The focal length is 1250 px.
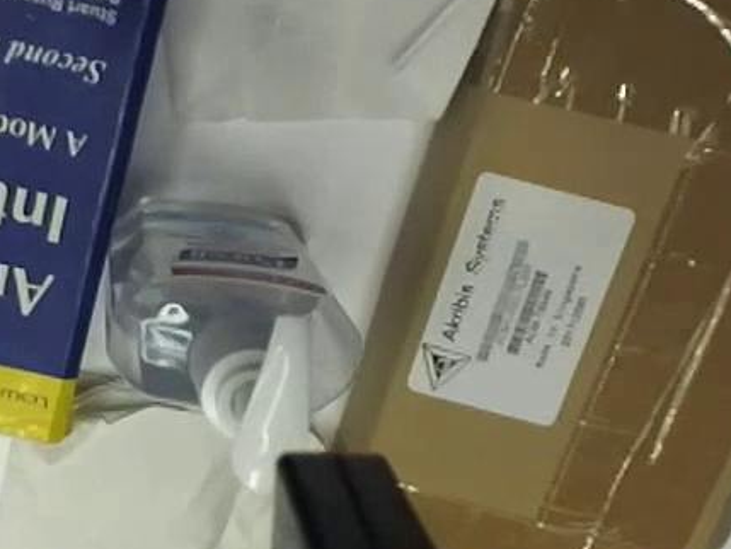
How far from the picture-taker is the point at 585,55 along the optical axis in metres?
0.41

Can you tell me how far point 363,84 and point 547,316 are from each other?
0.327ft

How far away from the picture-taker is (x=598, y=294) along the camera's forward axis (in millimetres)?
437

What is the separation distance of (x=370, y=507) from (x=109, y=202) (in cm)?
27.0

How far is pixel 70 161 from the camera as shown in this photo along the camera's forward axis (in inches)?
15.55

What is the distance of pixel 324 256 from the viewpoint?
1.545ft

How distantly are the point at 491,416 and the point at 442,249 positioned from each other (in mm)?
62

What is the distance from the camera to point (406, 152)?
46.4 centimetres

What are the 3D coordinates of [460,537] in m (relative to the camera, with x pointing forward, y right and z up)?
(0.456, 0.033, -0.094)

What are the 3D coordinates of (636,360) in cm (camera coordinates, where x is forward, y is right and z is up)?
(44.5, 8.8, -3.0)

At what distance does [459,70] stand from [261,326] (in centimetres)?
14.6

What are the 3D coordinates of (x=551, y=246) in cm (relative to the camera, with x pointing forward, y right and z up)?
(43.1, 5.8, 0.8)

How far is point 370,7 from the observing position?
0.43 meters

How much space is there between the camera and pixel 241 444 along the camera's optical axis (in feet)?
1.01

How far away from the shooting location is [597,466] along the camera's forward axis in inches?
17.85

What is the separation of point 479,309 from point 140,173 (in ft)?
0.41

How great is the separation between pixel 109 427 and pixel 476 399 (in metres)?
0.13

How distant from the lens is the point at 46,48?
1.260 feet
